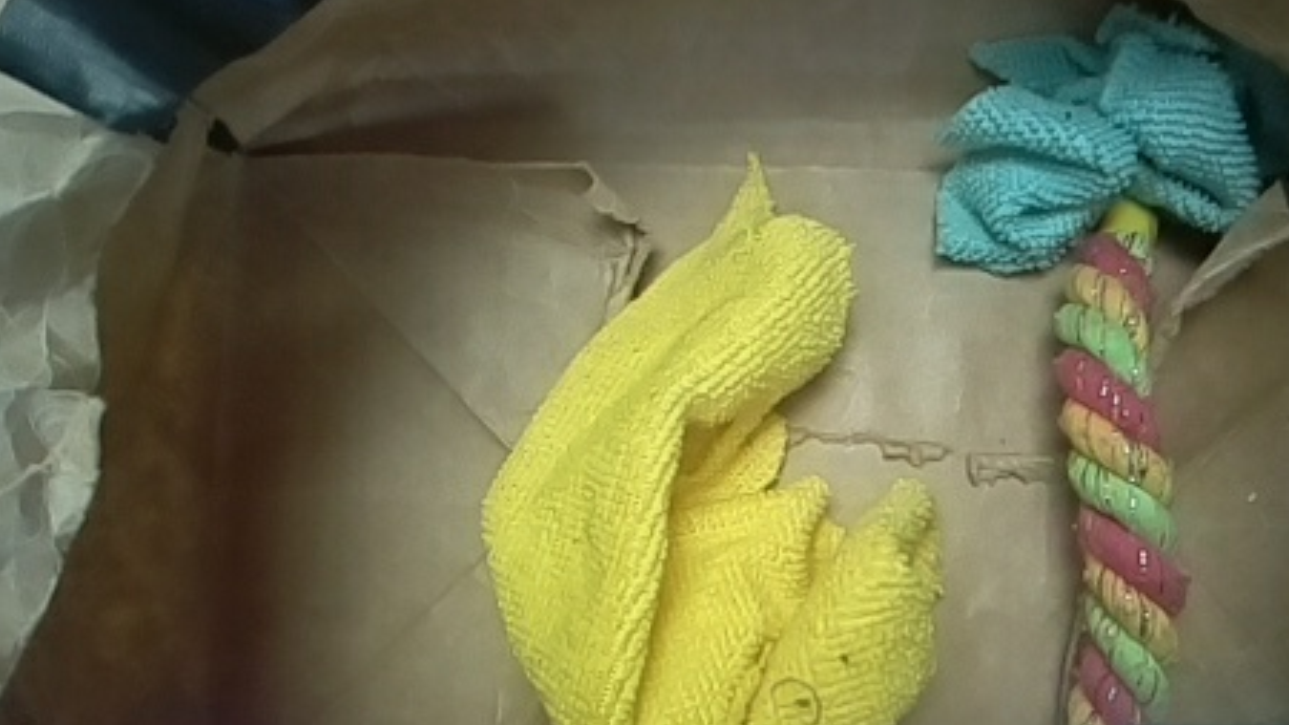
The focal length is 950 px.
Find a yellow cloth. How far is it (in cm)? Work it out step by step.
Pixel: (714, 637)
Opposite edges: (568, 377), (918, 689)
Apparent size = sqrt((918 - 568)^2 + (689 - 377)^2) = 469 px
Real size: about 8.8 cm
Distance = focal length * real size / apparent size = 950 * 8.8 / 469 = 17.8 cm
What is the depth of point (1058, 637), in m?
0.198
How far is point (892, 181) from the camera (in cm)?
20.7
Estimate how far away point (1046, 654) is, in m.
0.198
